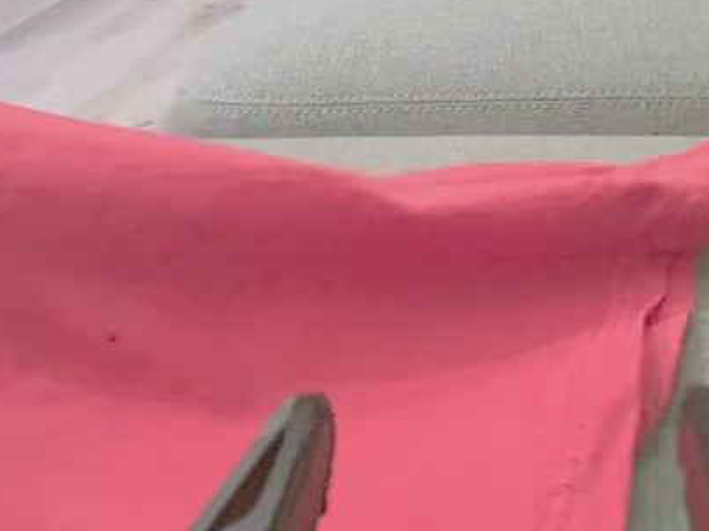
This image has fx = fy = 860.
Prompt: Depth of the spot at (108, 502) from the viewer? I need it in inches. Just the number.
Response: 7.4

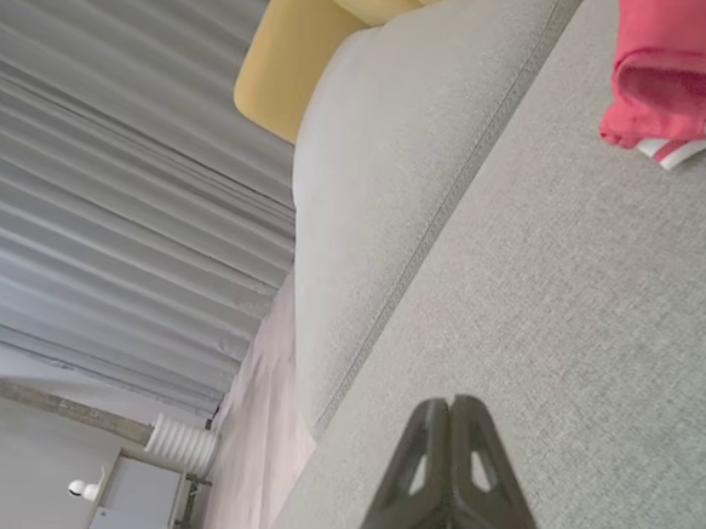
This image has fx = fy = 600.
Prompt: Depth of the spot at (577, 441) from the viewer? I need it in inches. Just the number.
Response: 6.8

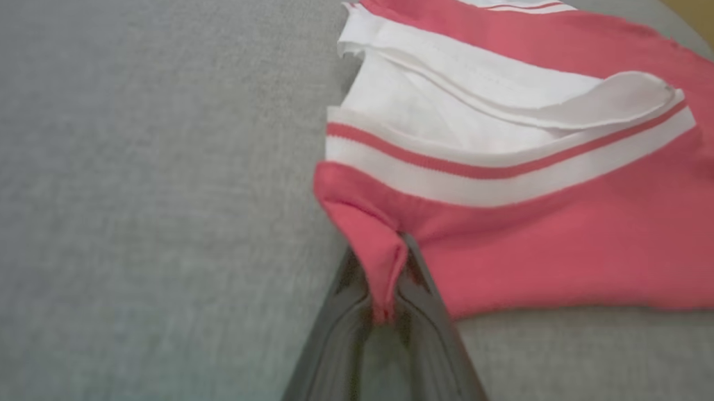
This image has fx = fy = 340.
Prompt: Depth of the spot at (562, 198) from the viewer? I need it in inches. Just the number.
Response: 4.7

